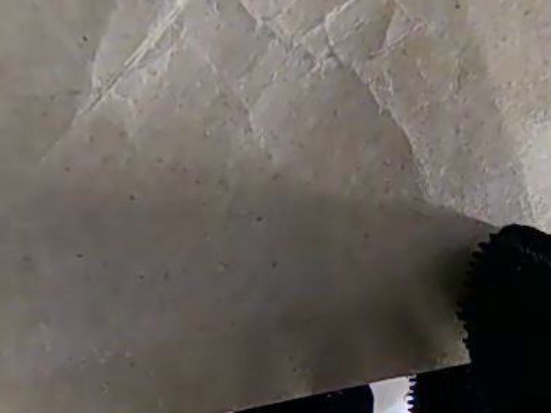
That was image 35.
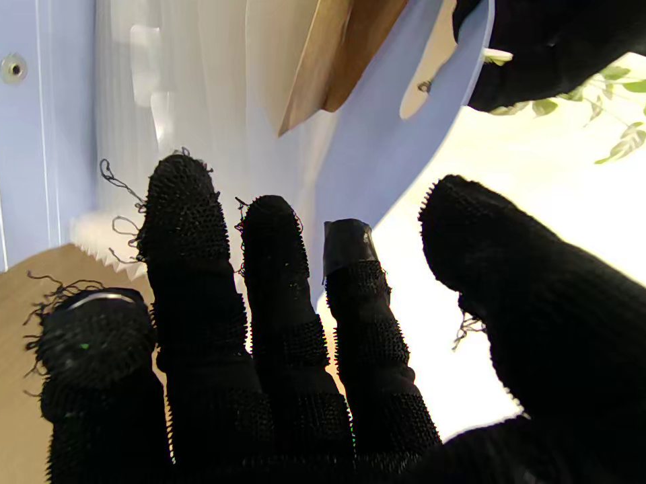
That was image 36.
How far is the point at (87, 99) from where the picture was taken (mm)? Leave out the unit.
180
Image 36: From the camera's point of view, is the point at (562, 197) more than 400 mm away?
Yes.
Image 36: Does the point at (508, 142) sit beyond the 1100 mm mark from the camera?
No.
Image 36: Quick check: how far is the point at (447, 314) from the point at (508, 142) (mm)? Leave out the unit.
355
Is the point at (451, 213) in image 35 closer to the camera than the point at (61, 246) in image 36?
Yes.
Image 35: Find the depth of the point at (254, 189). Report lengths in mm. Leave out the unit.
92
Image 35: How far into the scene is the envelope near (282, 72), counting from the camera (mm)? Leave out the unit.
91
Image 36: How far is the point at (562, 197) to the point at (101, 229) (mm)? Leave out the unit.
603
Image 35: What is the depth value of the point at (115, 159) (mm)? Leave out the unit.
88
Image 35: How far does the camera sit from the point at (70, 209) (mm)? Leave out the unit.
88
